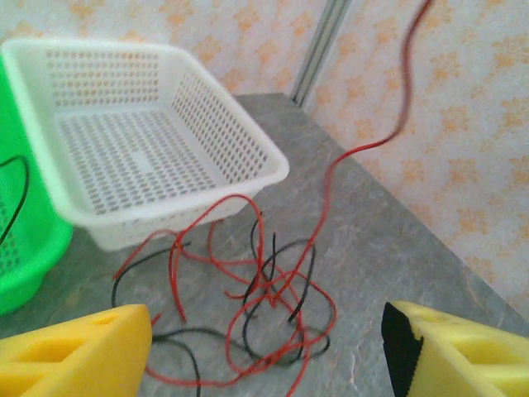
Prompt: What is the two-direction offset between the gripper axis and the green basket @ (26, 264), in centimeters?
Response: left: 18; down: 8

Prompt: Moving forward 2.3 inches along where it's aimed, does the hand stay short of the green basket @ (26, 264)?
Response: Yes

